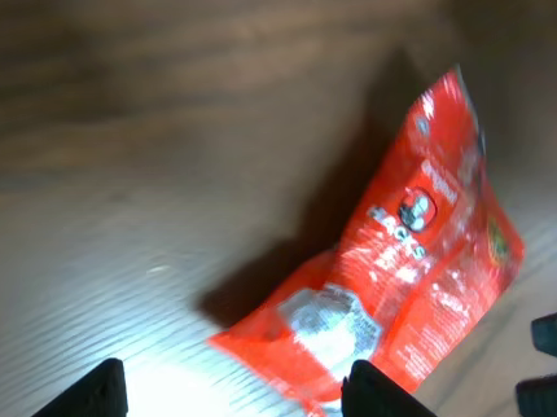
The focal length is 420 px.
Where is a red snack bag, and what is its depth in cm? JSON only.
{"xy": [382, 302], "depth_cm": 17.2}
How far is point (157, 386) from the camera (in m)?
0.187
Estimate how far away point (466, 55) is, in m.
0.221
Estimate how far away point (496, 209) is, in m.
0.201
